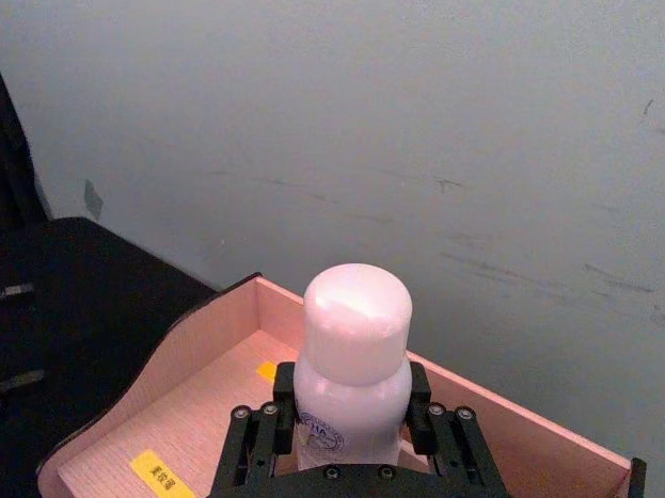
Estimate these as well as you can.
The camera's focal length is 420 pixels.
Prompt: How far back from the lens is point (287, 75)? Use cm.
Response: About 36 cm.

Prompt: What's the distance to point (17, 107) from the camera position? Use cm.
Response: About 75 cm.

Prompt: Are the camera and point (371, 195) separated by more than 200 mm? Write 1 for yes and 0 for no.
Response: 1

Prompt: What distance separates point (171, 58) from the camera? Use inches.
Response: About 17 in.

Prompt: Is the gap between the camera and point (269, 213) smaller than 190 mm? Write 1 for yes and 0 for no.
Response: 0

